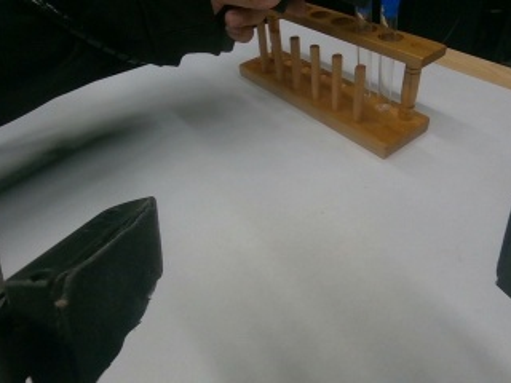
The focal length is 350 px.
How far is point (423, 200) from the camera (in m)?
0.281
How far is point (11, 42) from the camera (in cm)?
26.4
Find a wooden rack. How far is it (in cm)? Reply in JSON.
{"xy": [360, 115], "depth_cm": 33.3}
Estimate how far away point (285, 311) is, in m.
0.219
